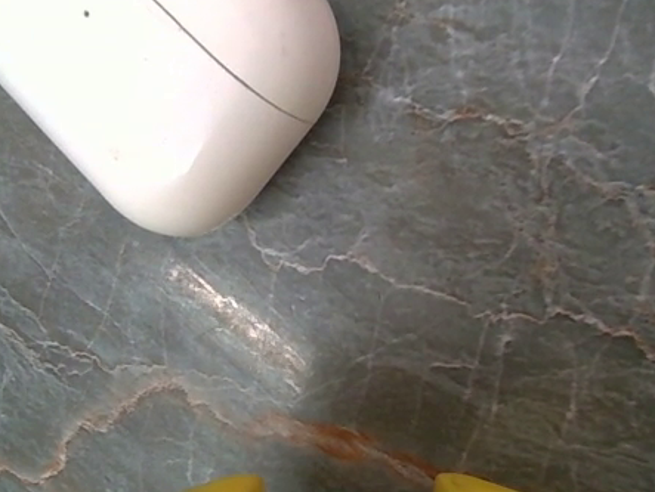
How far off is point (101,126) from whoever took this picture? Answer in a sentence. Point (101,126) lies at roughly 8.5 cm from the camera.
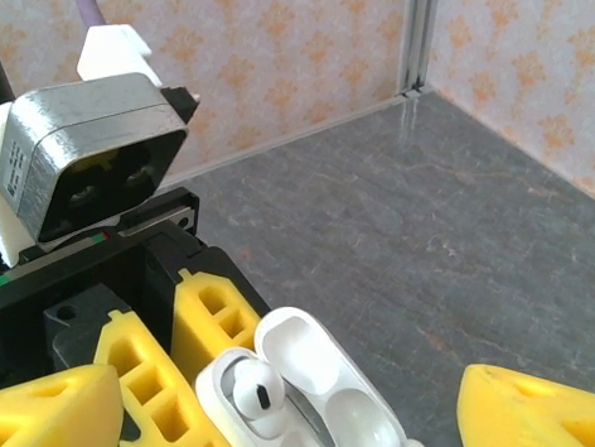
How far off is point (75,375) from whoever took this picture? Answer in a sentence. Point (75,375) lies at roughly 8.4 cm from the camera.
